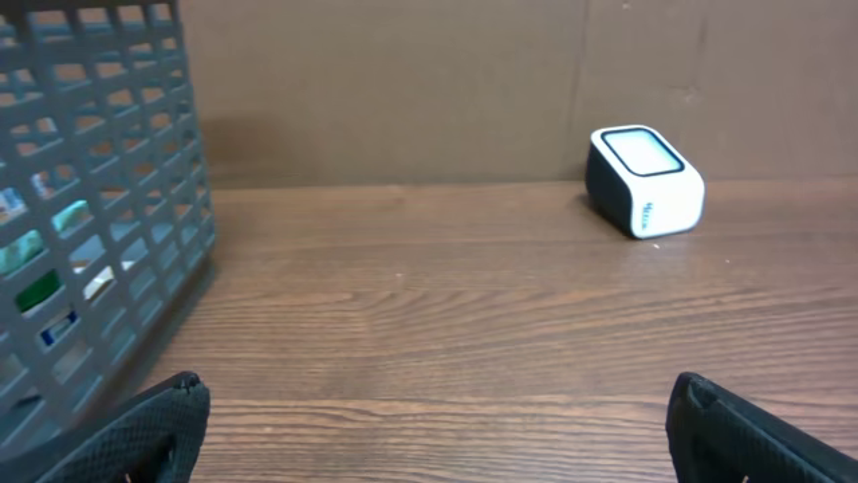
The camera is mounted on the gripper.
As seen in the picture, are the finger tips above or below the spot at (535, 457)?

above

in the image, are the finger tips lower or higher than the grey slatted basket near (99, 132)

lower

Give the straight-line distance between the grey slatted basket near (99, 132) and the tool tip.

~264 mm

